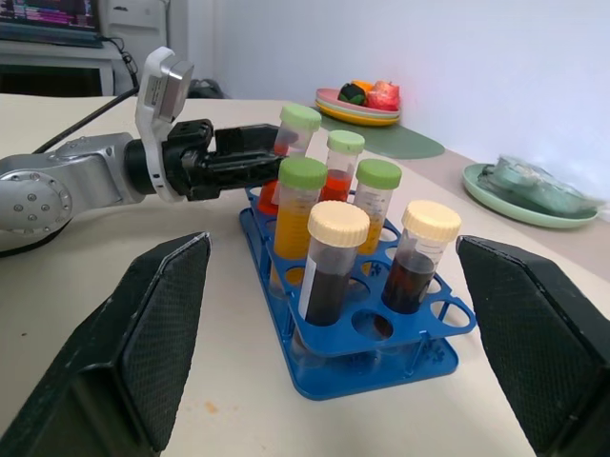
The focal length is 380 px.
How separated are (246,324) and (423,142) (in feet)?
2.069

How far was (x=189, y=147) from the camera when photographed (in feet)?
0.982

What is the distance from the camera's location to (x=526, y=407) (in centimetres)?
7.2

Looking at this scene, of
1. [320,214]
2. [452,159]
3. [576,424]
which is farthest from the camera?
[452,159]

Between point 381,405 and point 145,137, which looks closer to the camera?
point 381,405

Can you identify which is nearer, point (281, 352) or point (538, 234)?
point (281, 352)

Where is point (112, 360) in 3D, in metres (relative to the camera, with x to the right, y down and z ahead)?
(-0.028, 0.019, 0.055)

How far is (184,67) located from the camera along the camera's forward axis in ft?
0.920

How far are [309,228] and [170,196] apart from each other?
156mm

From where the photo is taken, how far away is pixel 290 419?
0.725 ft

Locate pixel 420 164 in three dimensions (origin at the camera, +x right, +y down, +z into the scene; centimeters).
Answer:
(21.0, -11.4, 67.2)

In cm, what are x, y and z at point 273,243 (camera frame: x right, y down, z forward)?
(-2.3, 1.2, 29.9)

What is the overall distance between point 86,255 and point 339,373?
230mm

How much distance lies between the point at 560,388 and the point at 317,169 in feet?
0.695

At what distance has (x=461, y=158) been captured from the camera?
740mm

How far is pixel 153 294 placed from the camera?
6.6 centimetres

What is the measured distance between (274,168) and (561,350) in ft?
0.859

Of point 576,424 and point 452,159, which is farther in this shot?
point 452,159

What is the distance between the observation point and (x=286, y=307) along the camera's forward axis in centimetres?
27.8

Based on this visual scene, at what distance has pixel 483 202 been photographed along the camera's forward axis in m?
0.544

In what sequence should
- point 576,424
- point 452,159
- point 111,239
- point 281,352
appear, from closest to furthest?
point 576,424 → point 281,352 → point 111,239 → point 452,159

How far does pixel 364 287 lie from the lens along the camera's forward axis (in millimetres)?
275

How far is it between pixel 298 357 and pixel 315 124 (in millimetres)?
180
